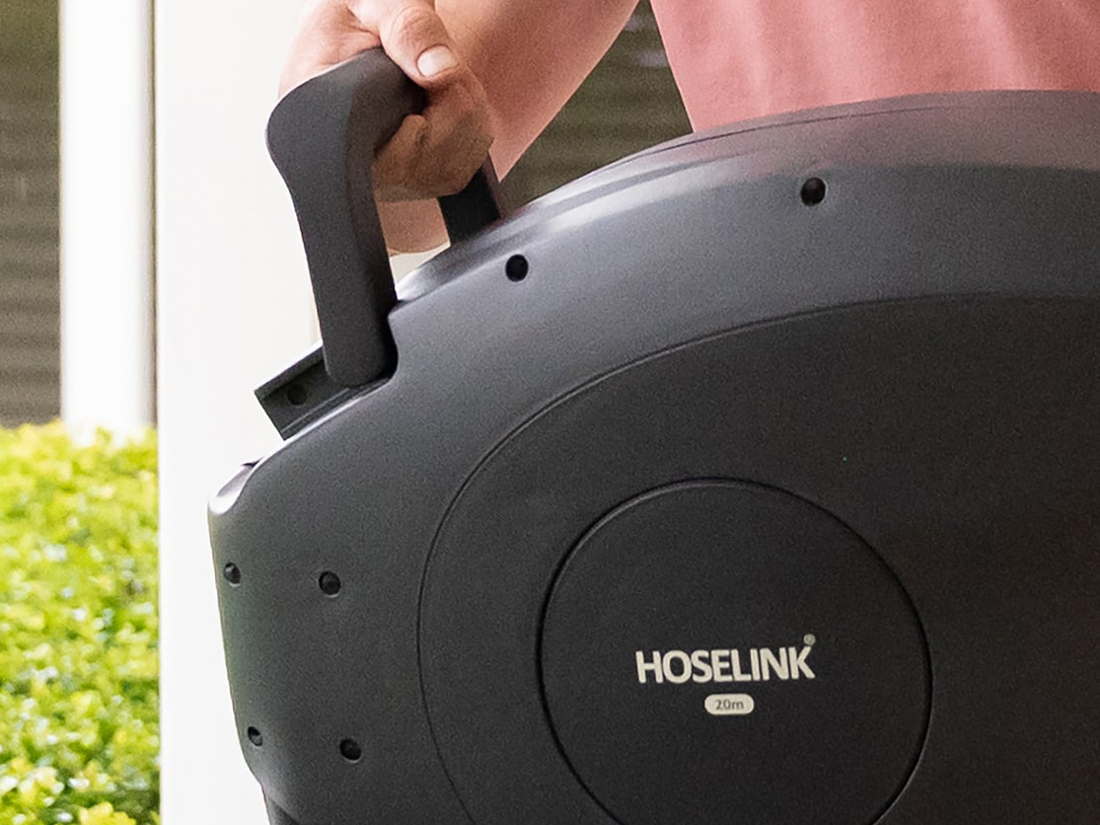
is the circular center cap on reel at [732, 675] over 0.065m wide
yes

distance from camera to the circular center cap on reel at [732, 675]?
about 1327mm

